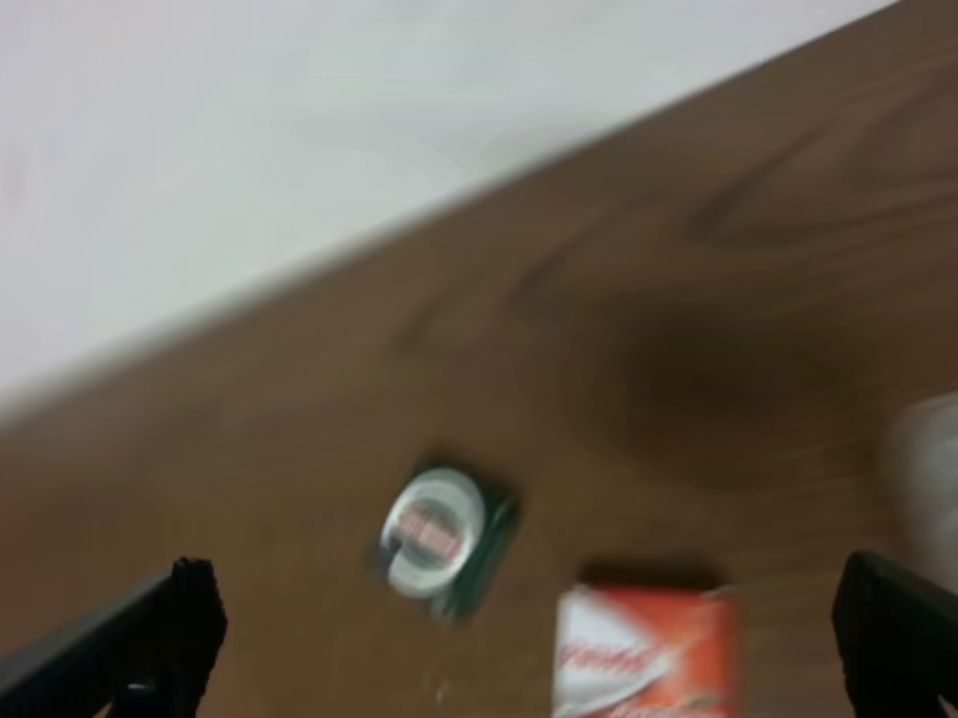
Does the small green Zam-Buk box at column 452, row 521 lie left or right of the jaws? Left.
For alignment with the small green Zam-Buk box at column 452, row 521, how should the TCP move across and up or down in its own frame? 3.1 centimeters to the left, then 15.4 centimeters down.
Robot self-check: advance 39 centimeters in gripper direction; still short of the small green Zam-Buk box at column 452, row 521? No.
